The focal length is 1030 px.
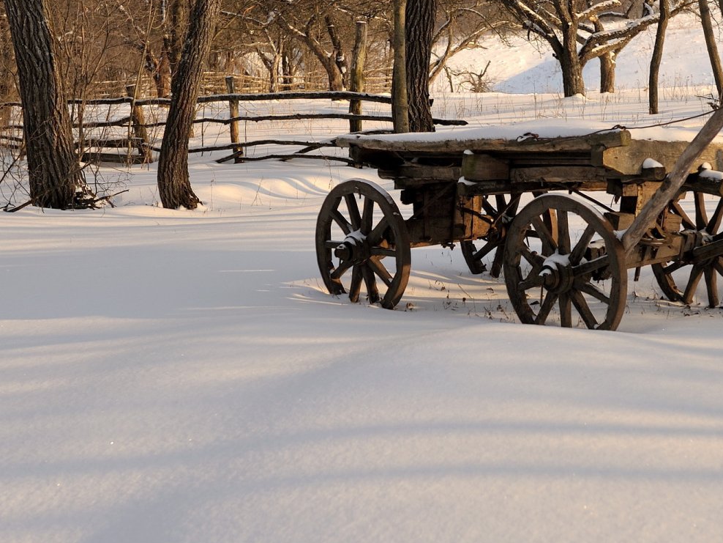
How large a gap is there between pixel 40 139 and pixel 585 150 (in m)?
7.38

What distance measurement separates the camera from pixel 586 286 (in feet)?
17.2

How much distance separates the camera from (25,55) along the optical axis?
11.0 m

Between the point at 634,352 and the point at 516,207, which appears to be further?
the point at 516,207

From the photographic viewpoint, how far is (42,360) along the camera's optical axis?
4705 mm

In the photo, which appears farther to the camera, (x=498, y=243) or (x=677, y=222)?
(x=498, y=243)

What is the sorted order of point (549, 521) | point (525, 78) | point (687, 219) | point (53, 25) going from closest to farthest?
point (549, 521)
point (687, 219)
point (53, 25)
point (525, 78)

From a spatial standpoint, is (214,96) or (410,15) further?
(214,96)

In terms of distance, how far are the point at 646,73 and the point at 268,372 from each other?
57.4 metres

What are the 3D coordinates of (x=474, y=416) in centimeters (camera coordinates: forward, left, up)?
(347, -38, -49)

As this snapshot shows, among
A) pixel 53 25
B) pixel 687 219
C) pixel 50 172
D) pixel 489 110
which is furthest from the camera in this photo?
pixel 489 110

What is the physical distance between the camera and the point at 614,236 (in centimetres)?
498

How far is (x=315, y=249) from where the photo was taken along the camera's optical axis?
752 cm

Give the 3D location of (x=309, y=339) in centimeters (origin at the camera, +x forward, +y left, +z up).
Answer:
(476, 23, -31)

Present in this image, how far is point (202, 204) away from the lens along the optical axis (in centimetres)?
1207

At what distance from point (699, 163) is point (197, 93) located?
7.06 m

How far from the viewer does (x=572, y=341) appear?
14.0ft

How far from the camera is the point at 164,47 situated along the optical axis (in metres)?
23.8

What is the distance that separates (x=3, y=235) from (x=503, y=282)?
4.11m

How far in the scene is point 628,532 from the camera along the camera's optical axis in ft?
8.77

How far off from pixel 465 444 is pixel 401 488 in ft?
1.12

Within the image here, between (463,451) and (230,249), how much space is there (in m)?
5.02

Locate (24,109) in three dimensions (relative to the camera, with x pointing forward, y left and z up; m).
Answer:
(11.19, 3.55, 1.72)
